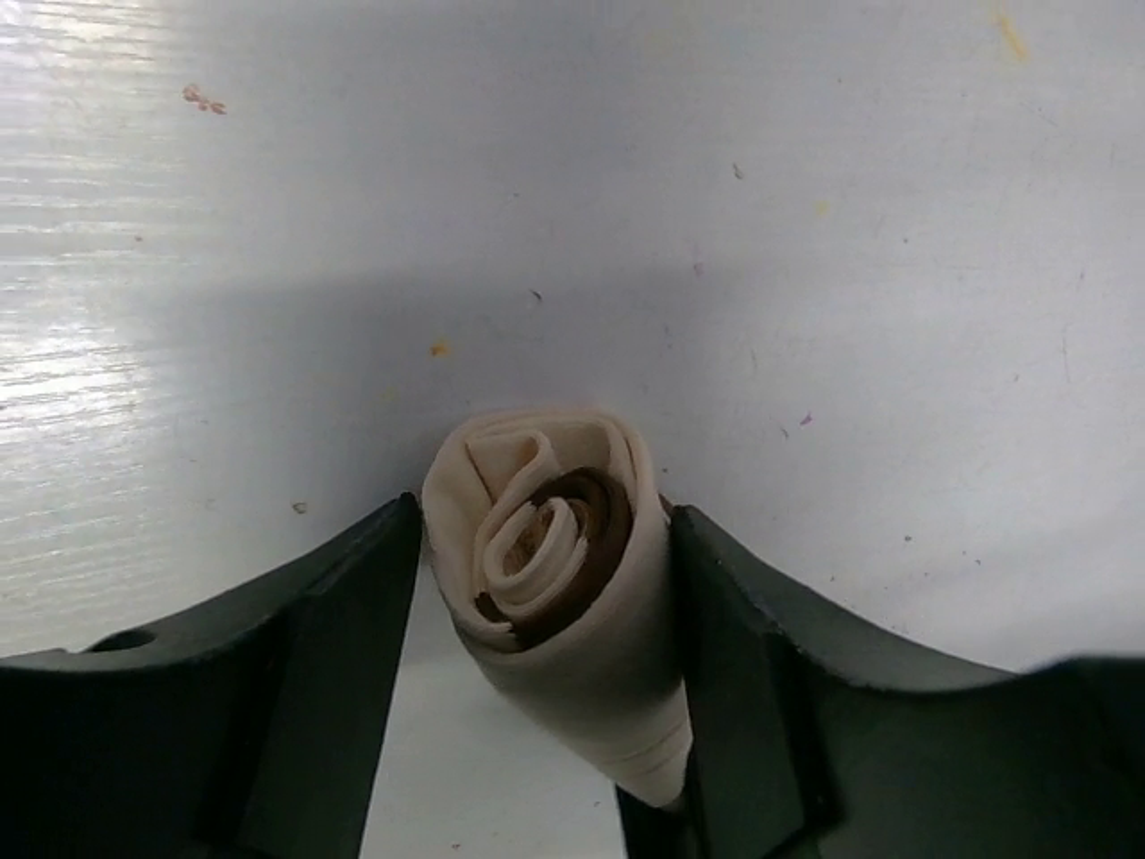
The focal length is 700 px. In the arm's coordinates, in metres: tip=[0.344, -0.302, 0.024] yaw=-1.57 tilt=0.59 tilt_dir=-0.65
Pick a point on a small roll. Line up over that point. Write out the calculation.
Small roll: pixel (546, 519)
Where the gripper would land: (542, 517)
Error right in the image ≈ -0.003 m
Error up in the image ≈ 0.006 m
Image right, in the arm's axes = (cos(yaw), sin(yaw)) = (cos(-1.57), sin(-1.57)) = (0.001, -1.000)
Image up, in the arm's axes = (-sin(yaw), cos(yaw)) = (1.000, 0.001)
Move = error right × image right + error up × image up = -0.003 × (0.001, -1.000) + 0.006 × (1.000, 0.001) = (0.006, 0.003) m
New position = tip + move = (0.344, -0.302) + (0.006, 0.003) = (0.350, -0.299) m
Distance to move = √(0.006² + 0.003²) = 0.007 m
Lined up before moving (within 0.02 m)? 0.007 < 0.02, so yes
